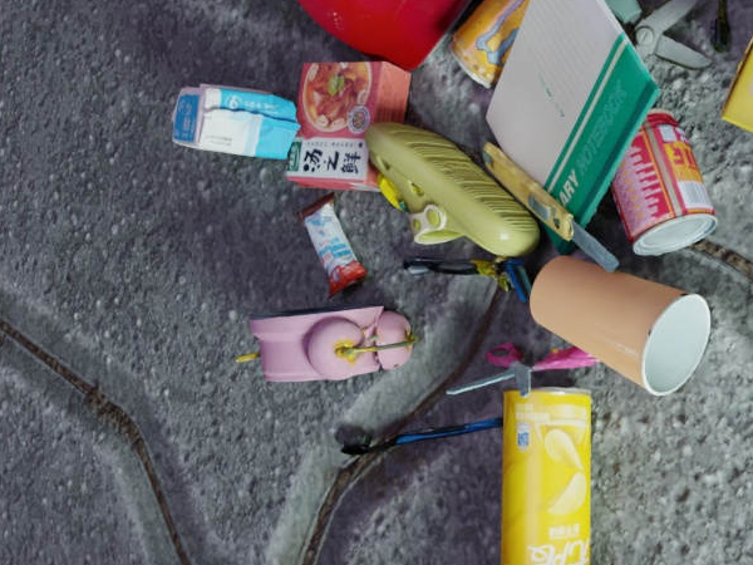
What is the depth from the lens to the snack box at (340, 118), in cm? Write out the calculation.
Edges: (348, 61), (348, 190)
Actual span across the view ~ 12.0 cm
Span in pixels = 190 - 61 = 129 px
Focal length ~ 1150 px
Depth = focal length * actual span / span in pixels = 1150 * 12.0 / 129 = 107.0 cm
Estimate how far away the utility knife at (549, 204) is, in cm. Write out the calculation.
Edges: (482, 151), (615, 270)
Actual span across the view ~ 14.2 cm
Span in pixels = sqrt((615 - 482)**2 + (270 - 151)**2) = 178 px
Depth = focal length * actual span / span in pixels = 1150 * 14.2 / 178 = 91.7 cm
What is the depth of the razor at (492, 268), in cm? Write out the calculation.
Edges: (403, 259), (530, 291)
Actual span across the view ~ 11.1 cm
Span in pixels = sqrt((530 - 403)**2 + (291 - 259)**2) = 131 px
Depth = focal length * actual span / span in pixels = 1150 * 11.1 / 131 = 97.4 cm
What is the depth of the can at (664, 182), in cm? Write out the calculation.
Edges: (648, 112), (697, 242)
Actual span across the view ~ 10.3 cm
Span in pixels = sqrt((697 - 648)**2 + (242 - 112)**2) = 139 px
Depth = focal length * actual span / span in pixels = 1150 * 10.3 / 139 = 85.2 cm
